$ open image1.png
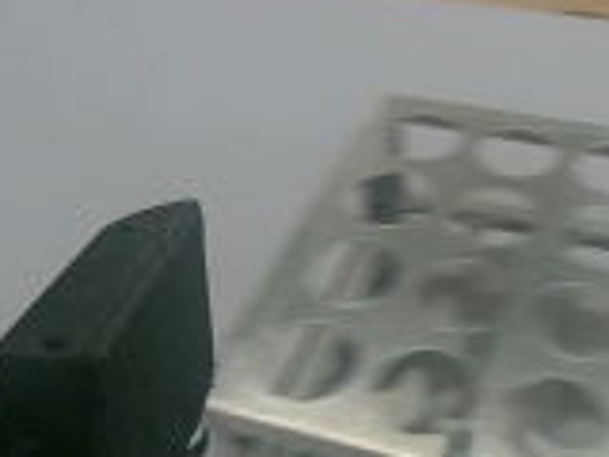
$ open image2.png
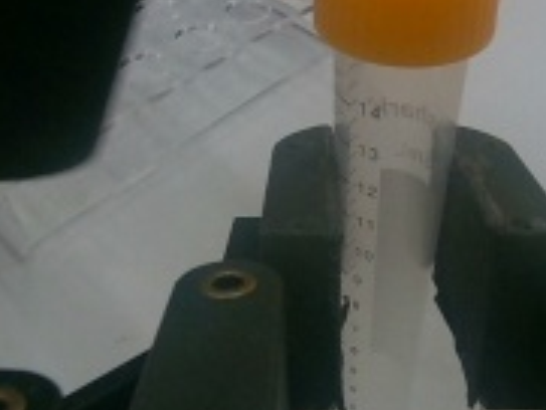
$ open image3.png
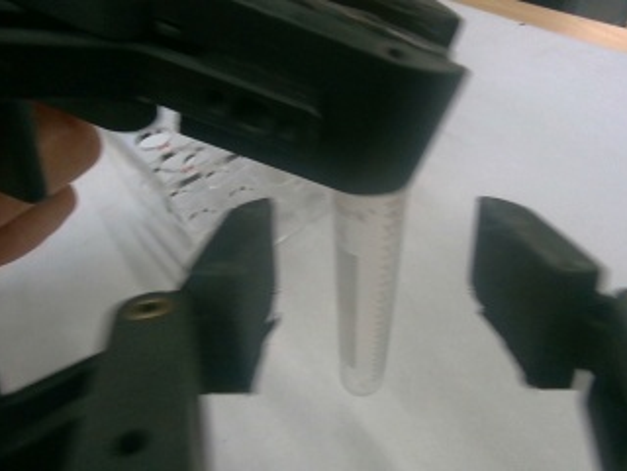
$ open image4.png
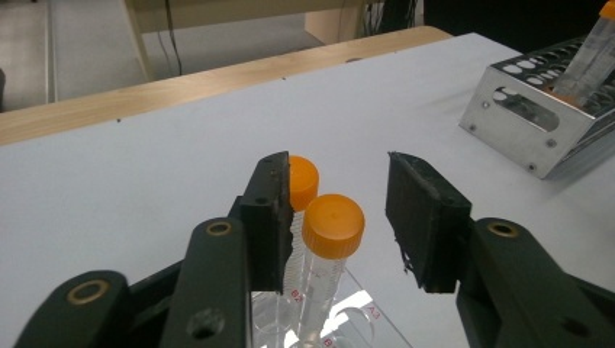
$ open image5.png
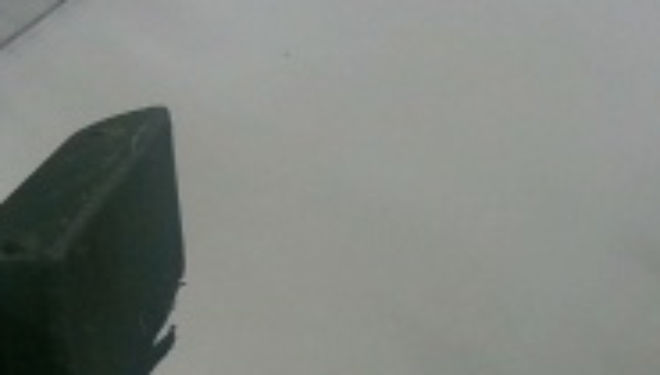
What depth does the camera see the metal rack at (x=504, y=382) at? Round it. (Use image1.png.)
Depth: 0.14 m.
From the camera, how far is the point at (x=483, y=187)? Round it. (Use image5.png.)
0.21 m from the camera.
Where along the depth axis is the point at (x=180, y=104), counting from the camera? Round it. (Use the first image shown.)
Looks like 0.36 m.
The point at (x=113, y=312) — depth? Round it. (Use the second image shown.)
I'd say 0.20 m.
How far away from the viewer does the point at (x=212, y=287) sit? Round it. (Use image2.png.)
Looks like 0.07 m.
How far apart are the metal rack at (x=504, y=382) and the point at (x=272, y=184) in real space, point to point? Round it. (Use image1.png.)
About 0.18 m, straight-line.
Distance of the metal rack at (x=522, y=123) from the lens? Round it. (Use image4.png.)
About 0.30 m.
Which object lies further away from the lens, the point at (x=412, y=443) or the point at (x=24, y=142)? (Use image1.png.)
The point at (x=24, y=142), it's more distant.
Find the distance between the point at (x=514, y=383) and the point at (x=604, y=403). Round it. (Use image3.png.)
The distance is about 0.12 m.
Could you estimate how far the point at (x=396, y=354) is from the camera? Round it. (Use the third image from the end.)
0.19 m, roughly.
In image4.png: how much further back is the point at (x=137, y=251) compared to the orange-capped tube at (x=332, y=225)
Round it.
Close to 0.12 m.
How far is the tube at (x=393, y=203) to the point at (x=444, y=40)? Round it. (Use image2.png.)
~0.02 m
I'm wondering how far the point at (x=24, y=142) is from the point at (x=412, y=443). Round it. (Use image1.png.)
~0.26 m
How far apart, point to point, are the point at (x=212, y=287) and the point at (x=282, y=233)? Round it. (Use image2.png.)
That's roughly 0.01 m.
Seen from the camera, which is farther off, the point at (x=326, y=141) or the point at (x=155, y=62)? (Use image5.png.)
Looks like the point at (x=155, y=62).
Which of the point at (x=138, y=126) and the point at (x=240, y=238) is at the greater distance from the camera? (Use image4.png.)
My answer is the point at (x=138, y=126).
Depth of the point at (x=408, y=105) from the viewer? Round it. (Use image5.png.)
I'd say 0.24 m.
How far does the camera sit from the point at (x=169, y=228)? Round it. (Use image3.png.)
Approximately 0.26 m.
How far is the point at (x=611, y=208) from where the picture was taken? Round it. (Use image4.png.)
Approximately 0.28 m.
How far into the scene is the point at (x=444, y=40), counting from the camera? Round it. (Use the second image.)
I'd estimate 0.06 m.
